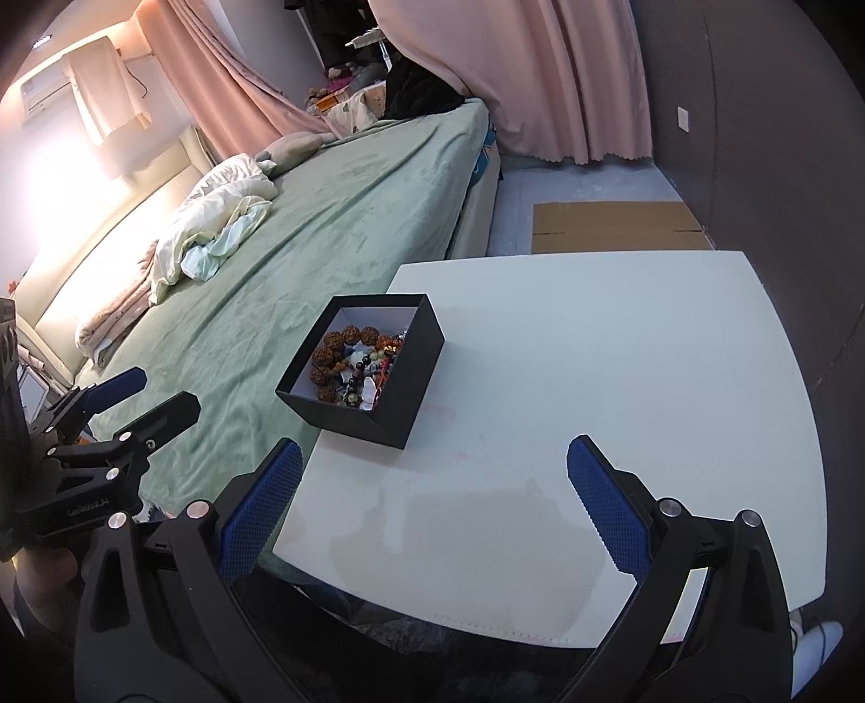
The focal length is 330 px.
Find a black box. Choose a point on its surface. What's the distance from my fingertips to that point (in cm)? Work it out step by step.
Where the fingertips would meet: at (438, 439), depth ≈ 12.9 cm
Black box: at (388, 423), depth ≈ 22.9 cm
Ahead = object depth - fingertip depth = 22.9 - 12.9 = 10.0 cm
Right of the fingertips ≈ -3.4 cm
Down from the fingertips ≈ 1.7 cm
Straight-line distance = √(ahead² + right² + down²) = √(10.0² + (-3.4)² + 1.7²) = 10.7 cm
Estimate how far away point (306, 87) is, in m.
1.61
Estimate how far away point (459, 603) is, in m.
0.16
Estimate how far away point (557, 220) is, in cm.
115.9
